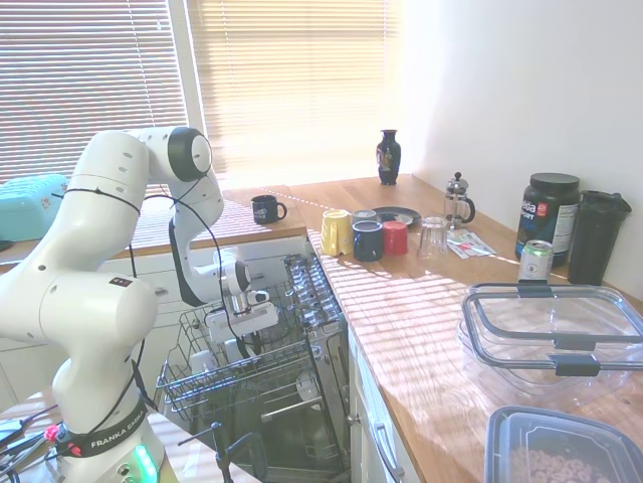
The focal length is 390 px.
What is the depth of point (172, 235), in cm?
91.2
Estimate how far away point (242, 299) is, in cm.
110.5
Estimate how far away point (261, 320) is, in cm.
114.9
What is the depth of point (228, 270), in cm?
100.7
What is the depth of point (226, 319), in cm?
111.4
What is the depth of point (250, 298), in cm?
112.0
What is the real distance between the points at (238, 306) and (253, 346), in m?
0.14
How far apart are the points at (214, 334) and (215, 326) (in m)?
0.02
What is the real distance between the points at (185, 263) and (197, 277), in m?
0.06
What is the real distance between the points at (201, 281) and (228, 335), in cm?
20.8
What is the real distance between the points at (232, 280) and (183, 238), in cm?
16.8
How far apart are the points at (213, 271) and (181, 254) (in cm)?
10.0
